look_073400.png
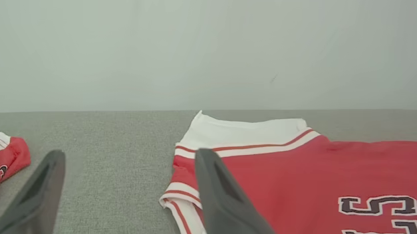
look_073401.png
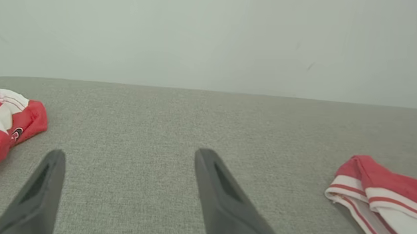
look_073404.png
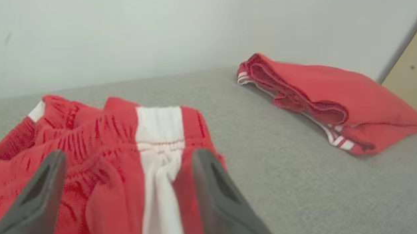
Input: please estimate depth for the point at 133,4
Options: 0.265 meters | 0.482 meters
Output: 0.482 meters
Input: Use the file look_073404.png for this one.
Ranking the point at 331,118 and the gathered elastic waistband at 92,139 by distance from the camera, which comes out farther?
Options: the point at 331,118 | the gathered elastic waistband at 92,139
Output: the point at 331,118
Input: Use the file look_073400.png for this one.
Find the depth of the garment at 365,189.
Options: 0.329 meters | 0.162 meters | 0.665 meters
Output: 0.329 meters
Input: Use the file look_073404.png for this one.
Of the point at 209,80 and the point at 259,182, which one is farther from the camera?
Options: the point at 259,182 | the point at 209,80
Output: the point at 209,80
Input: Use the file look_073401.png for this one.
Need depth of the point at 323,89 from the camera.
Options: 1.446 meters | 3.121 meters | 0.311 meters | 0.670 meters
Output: 0.670 meters
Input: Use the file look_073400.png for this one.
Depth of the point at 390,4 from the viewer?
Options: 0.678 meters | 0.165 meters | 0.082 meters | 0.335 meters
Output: 0.678 meters
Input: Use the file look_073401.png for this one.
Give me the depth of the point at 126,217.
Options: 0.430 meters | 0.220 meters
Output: 0.220 meters
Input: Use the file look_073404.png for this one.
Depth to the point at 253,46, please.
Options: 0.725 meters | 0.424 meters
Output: 0.725 meters
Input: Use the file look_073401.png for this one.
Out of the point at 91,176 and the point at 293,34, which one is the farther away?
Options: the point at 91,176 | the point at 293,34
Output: the point at 293,34
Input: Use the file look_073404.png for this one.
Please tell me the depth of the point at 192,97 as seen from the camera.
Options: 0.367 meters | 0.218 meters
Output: 0.367 meters
